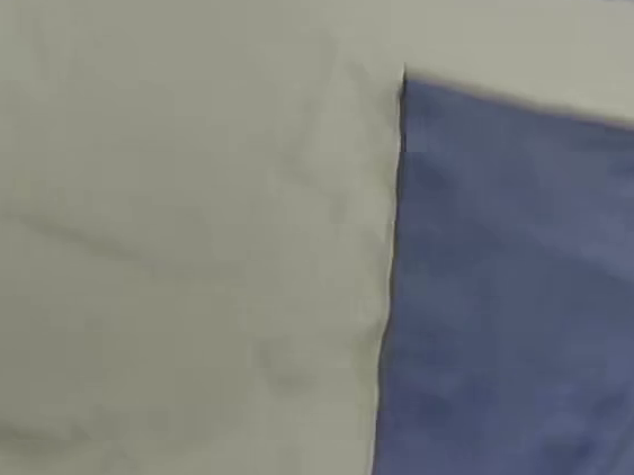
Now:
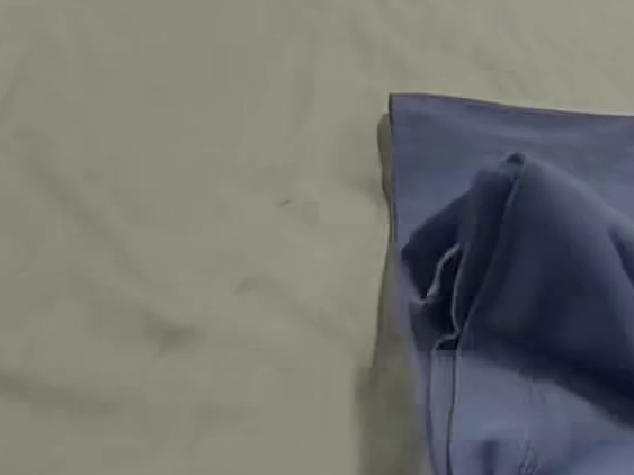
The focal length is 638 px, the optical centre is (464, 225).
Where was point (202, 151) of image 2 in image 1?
[235, 128]
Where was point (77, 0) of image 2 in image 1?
[133, 11]
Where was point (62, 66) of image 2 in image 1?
[122, 54]
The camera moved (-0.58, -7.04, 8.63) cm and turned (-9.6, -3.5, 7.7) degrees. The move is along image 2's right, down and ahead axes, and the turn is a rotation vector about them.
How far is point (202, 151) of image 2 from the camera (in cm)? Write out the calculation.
In image 1: (235, 128)
Lens distortion: too large to triangulate
Depth: about 28.8 cm
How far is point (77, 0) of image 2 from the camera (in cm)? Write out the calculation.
In image 1: (133, 11)
Lens distortion: too large to triangulate
Depth: about 42.1 cm
